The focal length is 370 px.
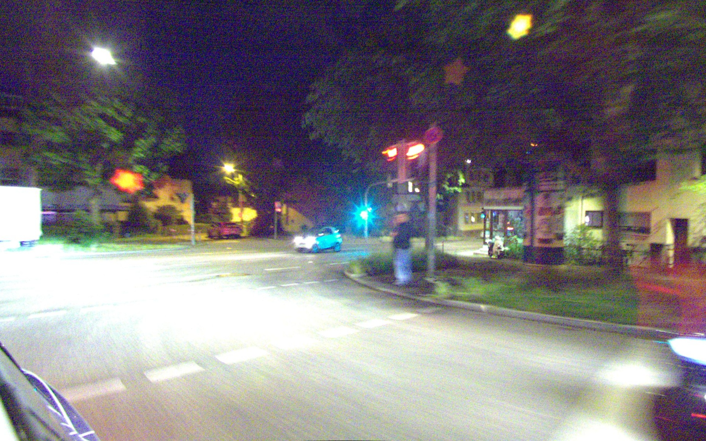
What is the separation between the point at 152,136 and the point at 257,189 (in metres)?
21.6

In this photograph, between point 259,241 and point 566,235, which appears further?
point 259,241

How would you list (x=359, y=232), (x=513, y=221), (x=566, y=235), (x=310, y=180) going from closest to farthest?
(x=566, y=235) < (x=513, y=221) < (x=359, y=232) < (x=310, y=180)

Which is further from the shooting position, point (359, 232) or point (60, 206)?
point (359, 232)

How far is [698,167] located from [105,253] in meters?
24.5

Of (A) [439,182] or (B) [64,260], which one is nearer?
(B) [64,260]

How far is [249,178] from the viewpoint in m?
40.1

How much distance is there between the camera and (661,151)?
6790 millimetres

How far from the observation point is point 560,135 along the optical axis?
100 feet

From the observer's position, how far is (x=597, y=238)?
15258 mm

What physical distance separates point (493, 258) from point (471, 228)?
120 ft

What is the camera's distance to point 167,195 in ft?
178

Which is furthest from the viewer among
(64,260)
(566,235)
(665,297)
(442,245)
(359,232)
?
(359,232)

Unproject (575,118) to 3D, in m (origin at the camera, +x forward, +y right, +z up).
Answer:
(7.65, 4.75, 2.04)

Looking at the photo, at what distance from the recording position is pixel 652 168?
18.2 metres

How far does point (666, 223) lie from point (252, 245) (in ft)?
69.3

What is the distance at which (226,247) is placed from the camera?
22705mm

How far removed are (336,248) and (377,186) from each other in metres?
16.9

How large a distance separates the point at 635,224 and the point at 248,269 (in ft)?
54.6

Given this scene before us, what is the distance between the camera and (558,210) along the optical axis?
492 inches

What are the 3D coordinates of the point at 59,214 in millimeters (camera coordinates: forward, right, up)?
(28496, -22386, 369)

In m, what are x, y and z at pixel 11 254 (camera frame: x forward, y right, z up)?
(15.29, -14.02, -1.45)

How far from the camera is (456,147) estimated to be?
11.9 metres
